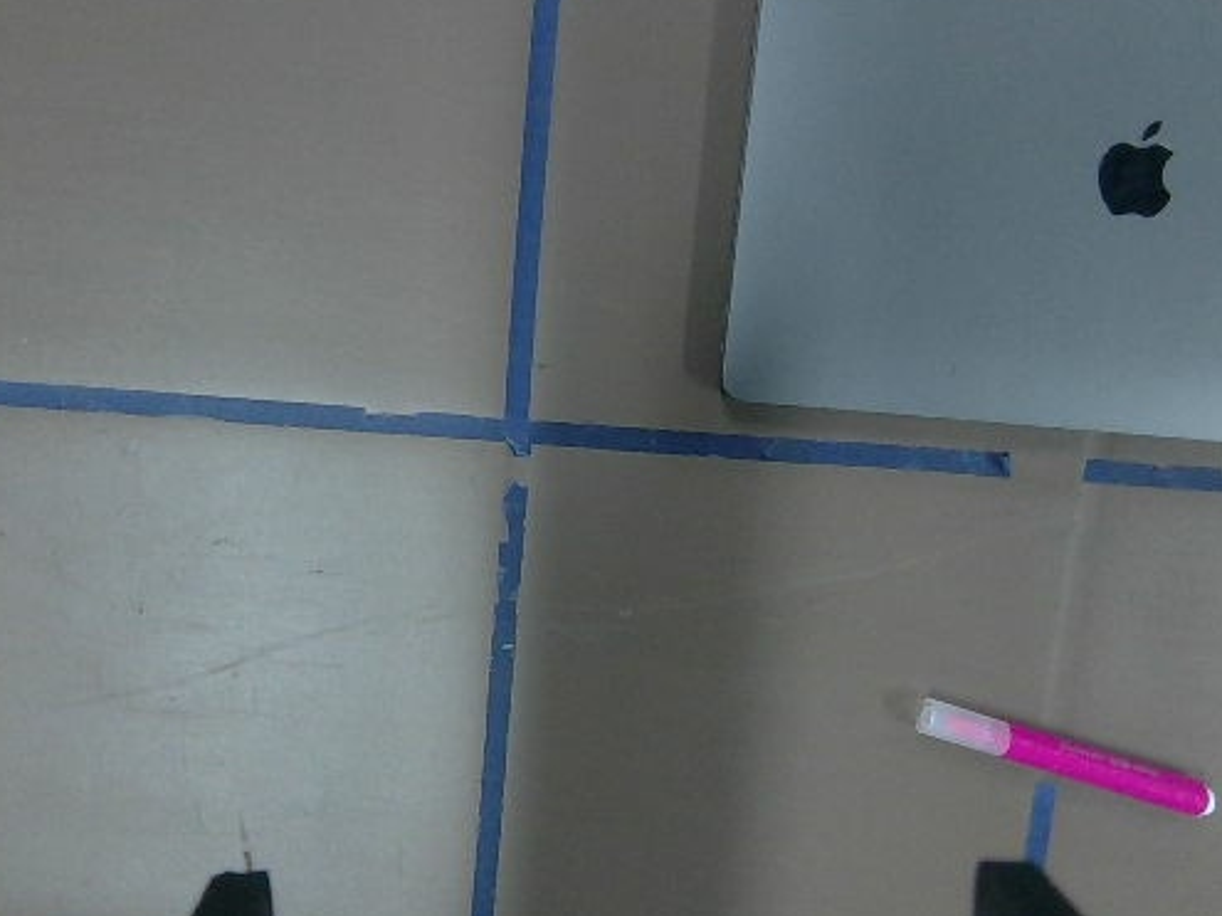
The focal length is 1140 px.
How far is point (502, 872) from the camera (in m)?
0.500
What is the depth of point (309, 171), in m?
0.456
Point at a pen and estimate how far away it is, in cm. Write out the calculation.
Pixel: (1065, 756)
Edge pixels: (918, 712), (1215, 803)
Span in the image = √((1215 - 918)² + (803 - 712)²) = 311 px
Actual span ≈ 13.7 cm
Distance from the camera = focal length · actual span / span in the image = 1140 · 13.7 / 311 = 50.2 cm
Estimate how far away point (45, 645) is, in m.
0.481
